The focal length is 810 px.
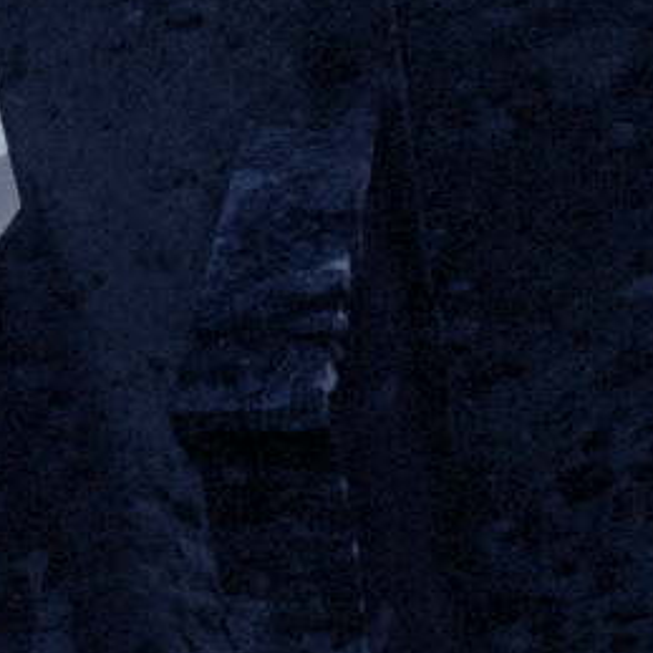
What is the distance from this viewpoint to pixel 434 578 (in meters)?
3.82

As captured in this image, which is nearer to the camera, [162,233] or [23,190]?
[162,233]

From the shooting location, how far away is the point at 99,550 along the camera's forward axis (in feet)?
19.3

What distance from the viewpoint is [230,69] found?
3.96m

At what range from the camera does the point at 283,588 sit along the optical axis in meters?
3.20

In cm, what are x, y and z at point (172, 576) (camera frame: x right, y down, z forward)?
(-106, 172, 557)

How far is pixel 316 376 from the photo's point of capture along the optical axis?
2931mm

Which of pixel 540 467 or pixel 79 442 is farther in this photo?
pixel 79 442

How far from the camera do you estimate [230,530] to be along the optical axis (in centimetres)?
327

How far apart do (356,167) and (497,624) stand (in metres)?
2.43

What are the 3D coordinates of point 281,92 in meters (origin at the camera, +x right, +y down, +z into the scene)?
(-0.21, -1.09, 3.77)

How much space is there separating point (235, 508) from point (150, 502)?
249cm

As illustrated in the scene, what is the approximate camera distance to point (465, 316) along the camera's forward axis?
12.7 ft

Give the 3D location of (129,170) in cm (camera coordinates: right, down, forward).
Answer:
(-115, -91, 473)

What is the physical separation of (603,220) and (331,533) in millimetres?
2018

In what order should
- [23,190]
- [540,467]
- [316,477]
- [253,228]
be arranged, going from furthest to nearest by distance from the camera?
[23,190] > [540,467] > [253,228] > [316,477]

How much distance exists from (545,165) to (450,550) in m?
1.95

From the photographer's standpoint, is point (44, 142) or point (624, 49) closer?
point (624, 49)

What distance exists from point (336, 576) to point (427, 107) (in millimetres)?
2096

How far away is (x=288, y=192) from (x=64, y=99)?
223 centimetres

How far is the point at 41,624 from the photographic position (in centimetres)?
579

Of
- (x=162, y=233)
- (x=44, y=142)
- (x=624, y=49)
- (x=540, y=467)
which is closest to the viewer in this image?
(x=624, y=49)

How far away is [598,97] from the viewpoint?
3.78 m
